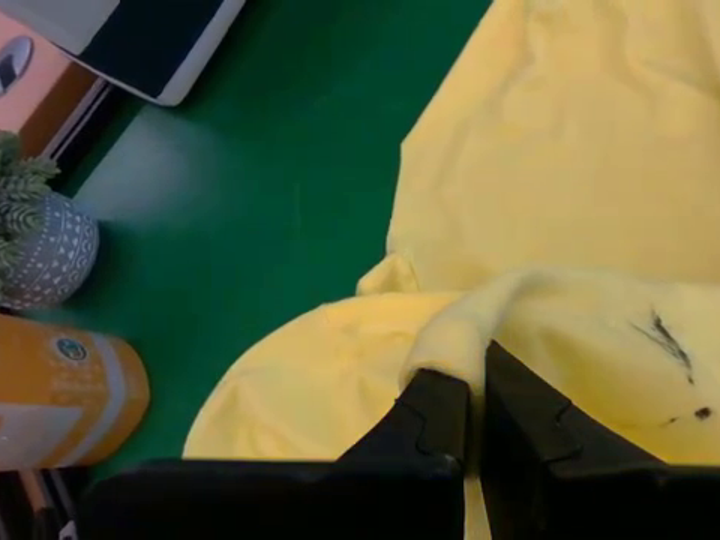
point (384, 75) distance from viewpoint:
32.6 cm
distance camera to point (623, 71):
23.0 cm
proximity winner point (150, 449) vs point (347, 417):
point (347, 417)
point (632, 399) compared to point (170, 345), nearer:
point (632, 399)
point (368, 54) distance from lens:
33.8 cm
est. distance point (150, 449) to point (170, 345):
6.7 cm
